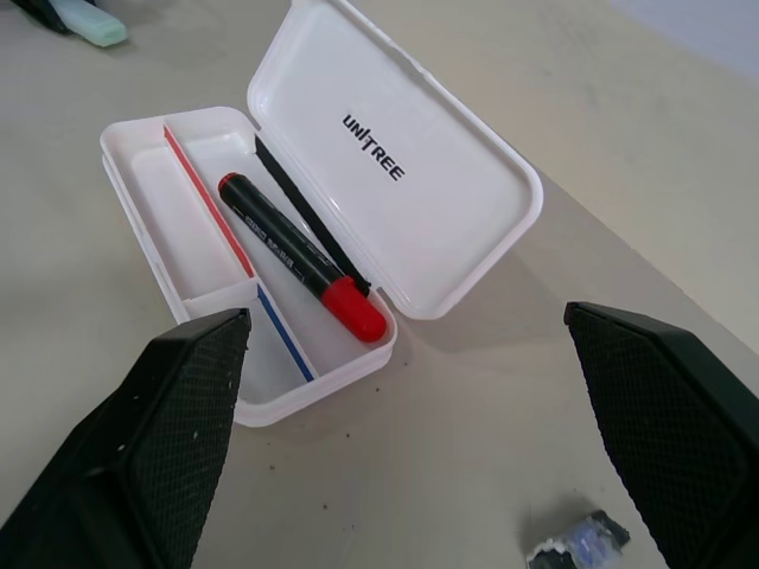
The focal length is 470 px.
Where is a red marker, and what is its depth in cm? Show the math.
Location: (275, 230)
Opposite edges: (290, 270), (315, 245)
Size in the image = √((315 - 290)² + (270 - 245)²) = 35 px
Real size ≈ 1.7 cm
Distance = focal length · real size / size in the image = 470 · 1.7 / 35 = 22.8 cm
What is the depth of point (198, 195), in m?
0.259
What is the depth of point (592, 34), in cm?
53.5
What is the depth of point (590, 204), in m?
0.334
